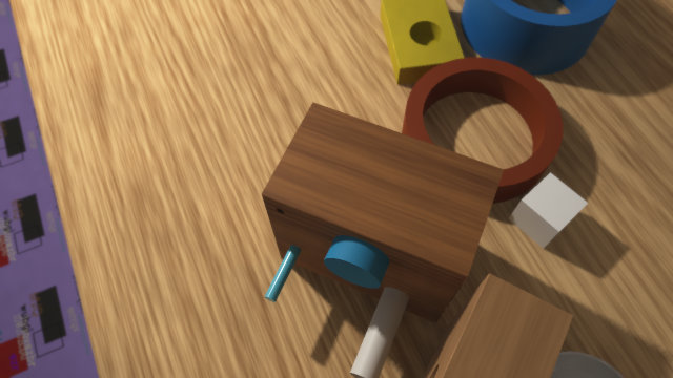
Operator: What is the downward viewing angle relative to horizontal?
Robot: 63°
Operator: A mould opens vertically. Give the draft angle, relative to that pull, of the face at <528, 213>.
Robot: 1°
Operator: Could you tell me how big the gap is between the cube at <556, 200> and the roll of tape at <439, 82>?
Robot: 4 millimetres
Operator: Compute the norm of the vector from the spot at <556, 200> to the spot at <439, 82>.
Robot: 105 millimetres
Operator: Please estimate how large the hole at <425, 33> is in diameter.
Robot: 23 millimetres
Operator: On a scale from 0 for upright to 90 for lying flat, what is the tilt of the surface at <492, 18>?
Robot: 0°
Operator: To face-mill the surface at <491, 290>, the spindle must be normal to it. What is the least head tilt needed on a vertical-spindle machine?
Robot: 0°
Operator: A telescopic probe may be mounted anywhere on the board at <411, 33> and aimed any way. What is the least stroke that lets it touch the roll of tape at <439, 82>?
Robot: 3 millimetres
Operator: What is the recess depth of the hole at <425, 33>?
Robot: 14 millimetres
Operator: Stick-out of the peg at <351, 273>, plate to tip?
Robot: 12 millimetres
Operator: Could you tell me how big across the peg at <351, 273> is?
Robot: 28 millimetres
